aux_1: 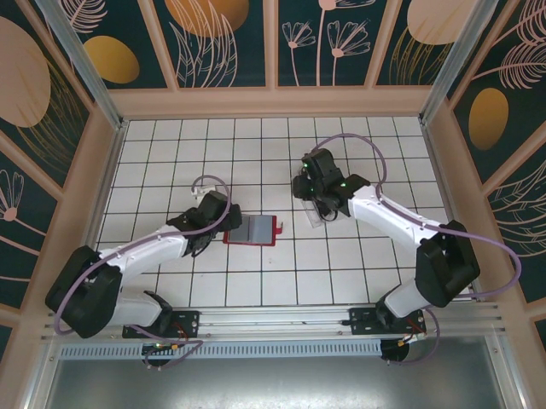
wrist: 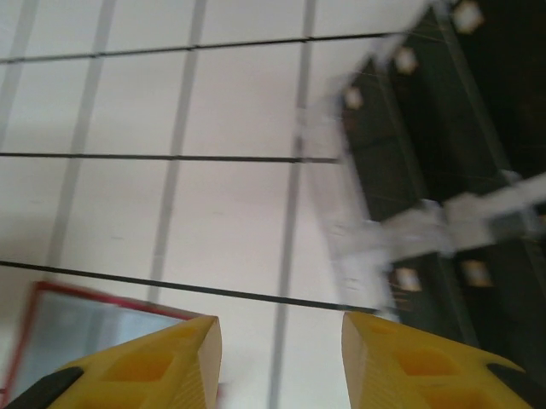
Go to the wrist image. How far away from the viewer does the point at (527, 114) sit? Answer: 127 millimeters
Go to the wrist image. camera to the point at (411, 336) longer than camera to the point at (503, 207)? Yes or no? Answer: no
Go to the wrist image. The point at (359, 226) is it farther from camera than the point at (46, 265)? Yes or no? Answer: no
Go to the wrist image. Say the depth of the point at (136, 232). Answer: 268 millimeters
